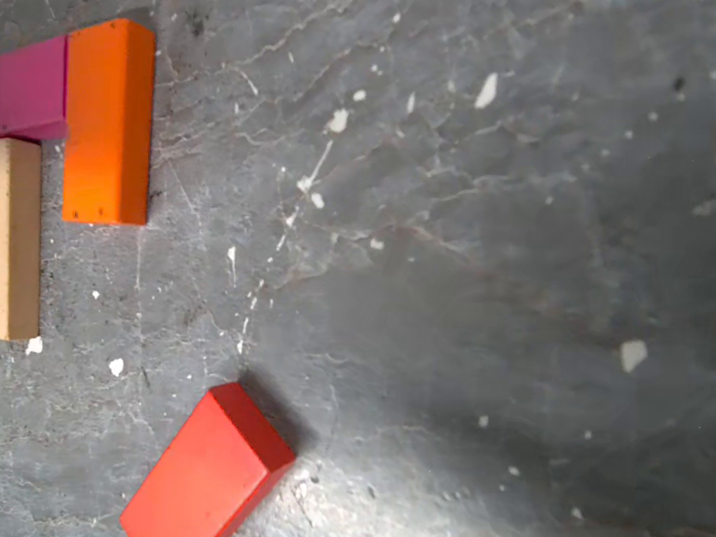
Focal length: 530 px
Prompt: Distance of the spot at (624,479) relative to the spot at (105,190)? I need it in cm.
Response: 15.9 cm

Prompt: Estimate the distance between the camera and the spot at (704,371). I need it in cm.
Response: 11.6 cm

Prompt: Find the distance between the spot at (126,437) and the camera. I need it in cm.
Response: 17.8 cm

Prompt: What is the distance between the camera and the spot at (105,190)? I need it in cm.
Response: 16.6 cm

